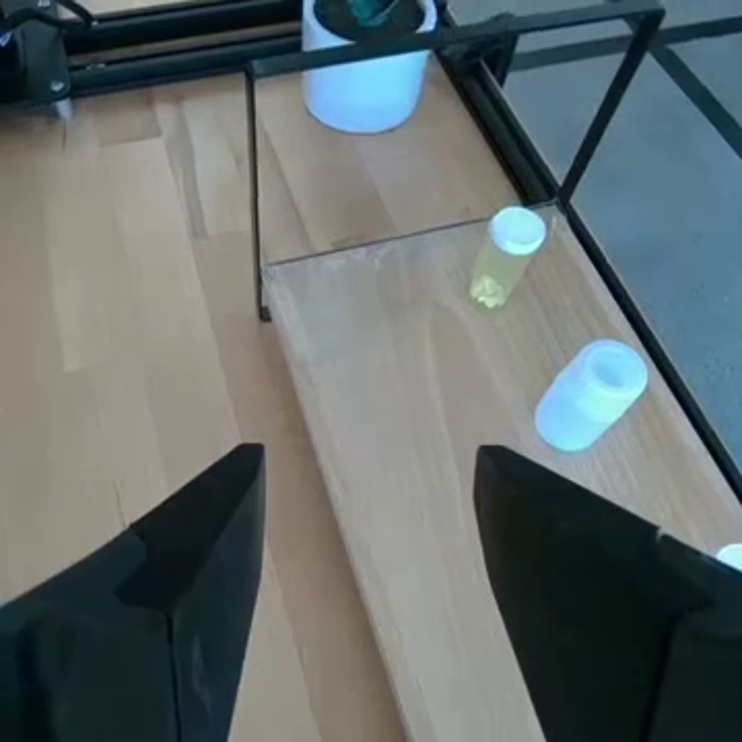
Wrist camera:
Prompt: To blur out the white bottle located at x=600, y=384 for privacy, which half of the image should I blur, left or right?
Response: right

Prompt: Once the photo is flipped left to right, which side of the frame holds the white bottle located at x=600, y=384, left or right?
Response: left

